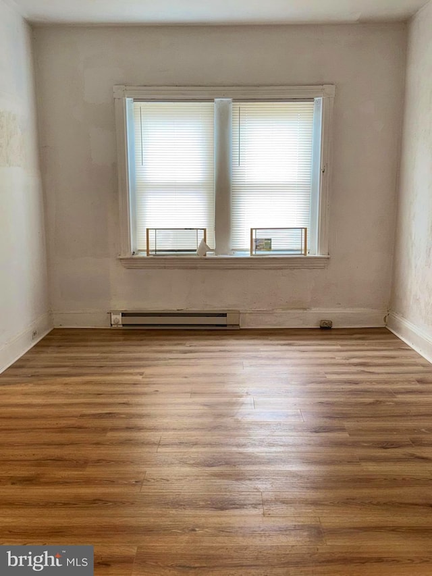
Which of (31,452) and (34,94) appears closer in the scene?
(31,452)

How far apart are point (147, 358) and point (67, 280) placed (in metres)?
1.32

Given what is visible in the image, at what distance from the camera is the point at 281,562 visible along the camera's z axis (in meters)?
1.59

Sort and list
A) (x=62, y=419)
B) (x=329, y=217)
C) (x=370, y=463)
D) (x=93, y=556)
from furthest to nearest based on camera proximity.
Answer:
(x=329, y=217) → (x=62, y=419) → (x=370, y=463) → (x=93, y=556)

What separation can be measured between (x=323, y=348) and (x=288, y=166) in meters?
1.74

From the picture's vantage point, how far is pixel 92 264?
4340 millimetres

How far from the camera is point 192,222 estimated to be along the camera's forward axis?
4352mm

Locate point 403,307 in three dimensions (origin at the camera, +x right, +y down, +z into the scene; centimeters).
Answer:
(171, 18, 410)

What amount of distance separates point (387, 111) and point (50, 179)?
3.16 m

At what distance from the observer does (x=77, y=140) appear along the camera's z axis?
415cm

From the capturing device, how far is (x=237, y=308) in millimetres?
4410

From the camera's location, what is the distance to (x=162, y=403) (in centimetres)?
281

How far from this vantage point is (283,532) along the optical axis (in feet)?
5.66

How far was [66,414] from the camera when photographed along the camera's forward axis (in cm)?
267

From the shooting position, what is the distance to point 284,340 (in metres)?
4.03

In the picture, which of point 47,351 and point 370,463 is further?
point 47,351

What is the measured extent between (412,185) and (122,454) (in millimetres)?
3240

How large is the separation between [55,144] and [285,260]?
2405 mm

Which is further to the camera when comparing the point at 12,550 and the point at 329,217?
the point at 329,217

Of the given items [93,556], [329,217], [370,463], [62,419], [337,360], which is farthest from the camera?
[329,217]

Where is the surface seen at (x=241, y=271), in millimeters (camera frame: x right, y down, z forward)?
(251, -157, 4348)

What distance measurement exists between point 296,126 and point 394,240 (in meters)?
1.41

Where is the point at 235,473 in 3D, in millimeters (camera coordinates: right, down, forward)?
(92, 859, 2088)
